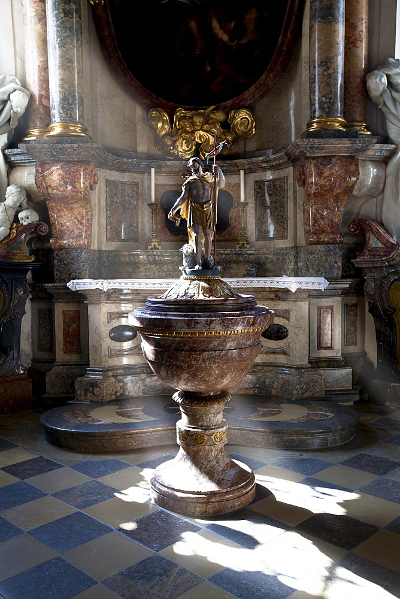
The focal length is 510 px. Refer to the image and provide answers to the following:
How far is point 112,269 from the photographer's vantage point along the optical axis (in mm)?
5828

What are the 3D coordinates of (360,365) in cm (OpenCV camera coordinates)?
(175, 72, 560)

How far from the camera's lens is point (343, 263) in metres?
5.55

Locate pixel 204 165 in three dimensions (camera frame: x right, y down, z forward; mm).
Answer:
(51, -1535, 5879)

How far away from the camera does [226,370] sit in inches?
116

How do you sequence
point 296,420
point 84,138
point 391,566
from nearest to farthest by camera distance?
point 391,566 → point 296,420 → point 84,138

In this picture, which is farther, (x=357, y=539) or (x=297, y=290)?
(x=297, y=290)

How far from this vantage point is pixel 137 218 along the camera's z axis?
19.8 feet

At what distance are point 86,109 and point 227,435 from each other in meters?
4.01

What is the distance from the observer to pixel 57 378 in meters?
5.36

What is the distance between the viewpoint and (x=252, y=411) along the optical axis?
4.52 m

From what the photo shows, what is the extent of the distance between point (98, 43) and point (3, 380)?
389 cm

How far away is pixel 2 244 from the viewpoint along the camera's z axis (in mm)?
5207

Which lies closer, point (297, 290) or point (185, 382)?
point (185, 382)

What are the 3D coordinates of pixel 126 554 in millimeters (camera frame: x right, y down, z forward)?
(-360, 1241, 2508)

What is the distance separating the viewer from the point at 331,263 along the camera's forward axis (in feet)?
17.6

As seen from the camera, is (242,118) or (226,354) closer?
(226,354)

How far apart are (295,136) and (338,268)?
165 centimetres

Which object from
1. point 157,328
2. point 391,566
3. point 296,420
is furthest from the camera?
point 296,420

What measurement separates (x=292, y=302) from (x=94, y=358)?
6.62 feet

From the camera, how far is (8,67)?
18.7ft

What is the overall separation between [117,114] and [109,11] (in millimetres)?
1095

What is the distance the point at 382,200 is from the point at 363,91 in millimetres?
1214
